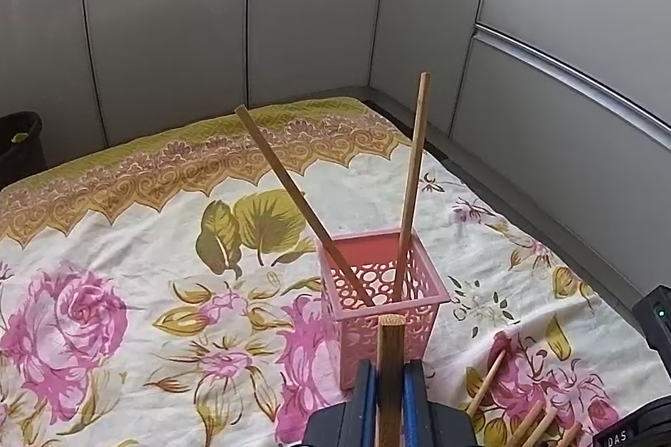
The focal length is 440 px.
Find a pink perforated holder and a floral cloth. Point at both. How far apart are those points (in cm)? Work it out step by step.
Pink perforated holder: at (371, 252), depth: about 33.9 cm
Floral cloth: at (153, 329), depth: about 35.0 cm
Gap in the image plane: about 20.9 cm
Depth gap = 35.0 - 33.9 = 1.1 cm
Distance = sqrt(gap in the image plane^2 + depth gap^2) = sqrt(20.9^2 + 1.1^2) = 20.9 cm
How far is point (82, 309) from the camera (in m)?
0.34
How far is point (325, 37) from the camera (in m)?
1.12
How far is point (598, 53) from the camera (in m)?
0.69
